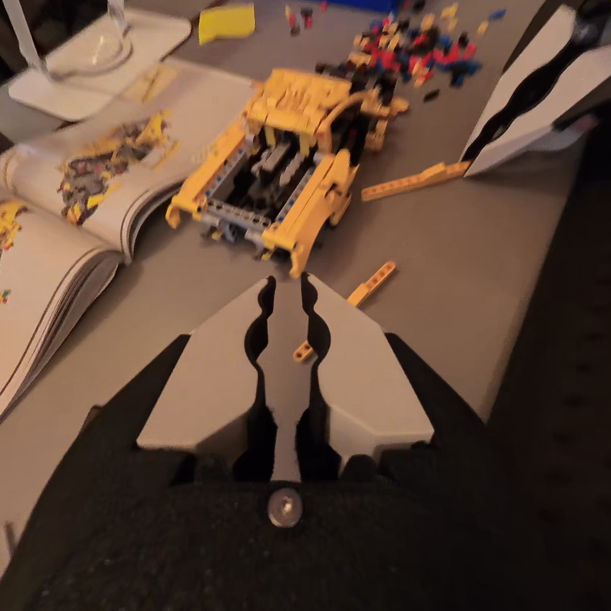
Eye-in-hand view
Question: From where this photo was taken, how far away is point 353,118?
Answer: It's roughly 24.7 centimetres from the lens.

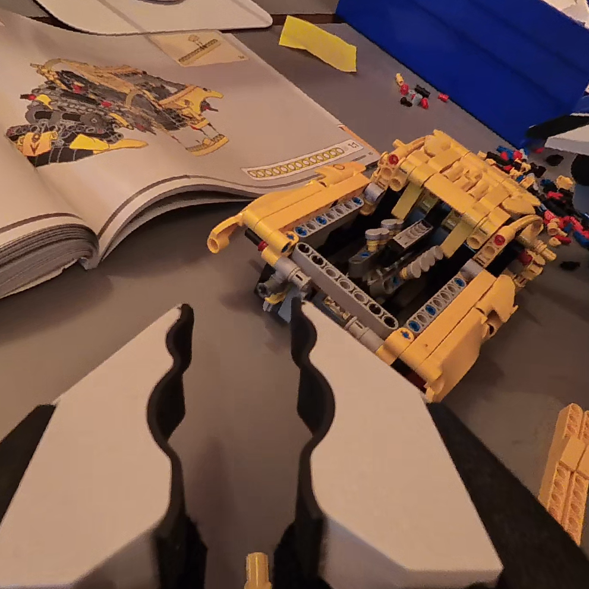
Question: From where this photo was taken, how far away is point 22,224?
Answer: It's roughly 17.3 centimetres from the lens.

